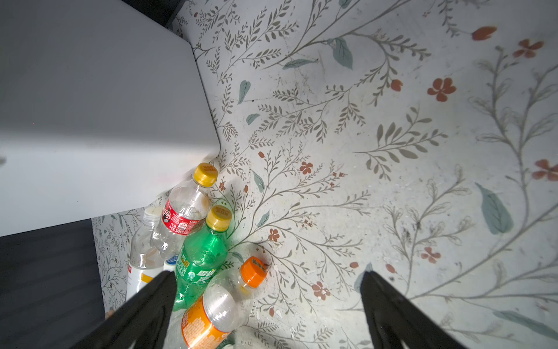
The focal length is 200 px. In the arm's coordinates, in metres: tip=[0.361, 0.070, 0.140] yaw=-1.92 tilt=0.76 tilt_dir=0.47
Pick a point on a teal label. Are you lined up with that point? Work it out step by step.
Teal label: pixel (194, 274)
Going straight down, the gripper lands at: (338, 224)
Error right in the picture: about -0.168 m
Error up in the picture: about -0.072 m
Picture right, in the arm's axes = (cos(yaw), sin(yaw)) = (cos(-1.92), sin(-1.92)) = (-0.342, -0.940)
Picture up, in the arm's axes = (-sin(yaw), cos(yaw)) = (0.940, -0.342)
Move = error right * picture right + error up * picture up = -0.168 * (-0.342, -0.940) + (-0.072) * (0.940, -0.342) = (-0.010, 0.183) m
Target = tip + move = (0.361, 0.070) + (-0.010, 0.183) = (0.351, 0.253) m
Length of the move = sqrt((-0.010)^2 + 0.183^2) = 0.183 m
Lined up (within 0.02 m)? 0.183 >= 0.02, so no
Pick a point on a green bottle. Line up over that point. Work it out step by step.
Green bottle: pixel (202, 257)
Going straight down, the gripper lands at: (338, 224)
Error right in the picture: about -0.155 m
Error up in the picture: about -0.050 m
Picture right, in the arm's axes = (cos(yaw), sin(yaw)) = (cos(-1.92), sin(-1.92)) = (-0.342, -0.940)
Picture up, in the arm's axes = (-sin(yaw), cos(yaw)) = (0.940, -0.342)
Move = error right * picture right + error up * picture up = -0.155 * (-0.342, -0.940) + (-0.050) * (0.940, -0.342) = (0.006, 0.163) m
Target = tip + move = (0.361, 0.070) + (0.006, 0.163) = (0.367, 0.233) m
Length of the move = sqrt(0.006^2 + 0.163^2) = 0.163 m
Lined up before the move (within 0.02 m)? 0.163 >= 0.02, so no
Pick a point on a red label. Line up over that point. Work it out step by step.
Red label: pixel (181, 226)
Going straight down, the gripper lands at: (338, 224)
Error right in the picture: about -0.200 m
Error up in the picture: about -0.018 m
Picture right, in the arm's axes = (cos(yaw), sin(yaw)) = (cos(-1.92), sin(-1.92)) = (-0.342, -0.940)
Picture up, in the arm's axes = (-sin(yaw), cos(yaw)) = (0.940, -0.342)
Move = error right * picture right + error up * picture up = -0.200 * (-0.342, -0.940) + (-0.018) * (0.940, -0.342) = (0.051, 0.194) m
Target = tip + move = (0.361, 0.070) + (0.051, 0.194) = (0.412, 0.264) m
Length of the move = sqrt(0.051^2 + 0.194^2) = 0.201 m
Lined up before the move (within 0.02 m)? 0.201 >= 0.02, so no
